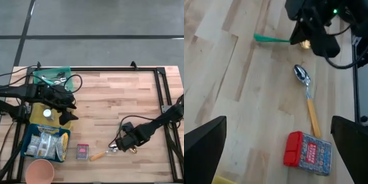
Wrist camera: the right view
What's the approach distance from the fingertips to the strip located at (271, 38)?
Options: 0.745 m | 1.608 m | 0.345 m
0.345 m
